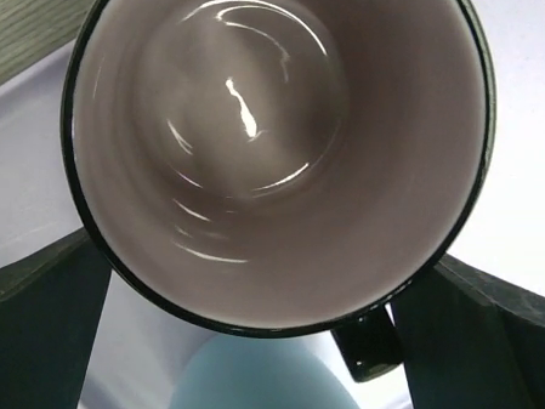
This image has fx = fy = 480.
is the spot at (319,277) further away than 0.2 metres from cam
No
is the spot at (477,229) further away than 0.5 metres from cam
No
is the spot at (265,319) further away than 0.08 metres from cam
Yes
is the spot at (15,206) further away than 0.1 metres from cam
Yes
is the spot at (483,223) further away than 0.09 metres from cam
Yes
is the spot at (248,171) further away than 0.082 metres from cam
Yes
